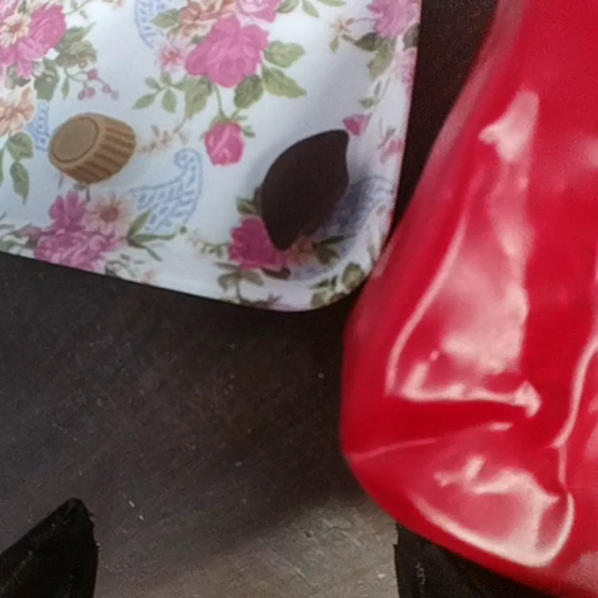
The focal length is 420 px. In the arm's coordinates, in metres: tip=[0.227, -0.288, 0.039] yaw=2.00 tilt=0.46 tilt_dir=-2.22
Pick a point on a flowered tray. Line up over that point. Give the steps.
Flowered tray: at (219, 81)
Where the gripper would land: (268, 483)
Error right in the picture ≈ -0.014 m
Error up in the picture ≈ 0.119 m
Picture right, in the arm's axes = (cos(yaw), sin(yaw)) = (cos(2.00), sin(2.00)) = (-0.416, 0.909)
Picture up, in the arm's axes = (-sin(yaw), cos(yaw)) = (-0.909, -0.416)
Move = error right × picture right + error up × picture up = -0.014 × (-0.416, 0.909) + 0.119 × (-0.909, -0.416) = (-0.102, -0.062) m
Goal = tip + move = (0.227, -0.288) + (-0.102, -0.062) = (0.125, -0.350) m
Length of the move = √((-0.102)² + (-0.062)²) = 0.119 m
Lined up before moving (within 0.02 m)? 0.119 ≥ 0.02, so no
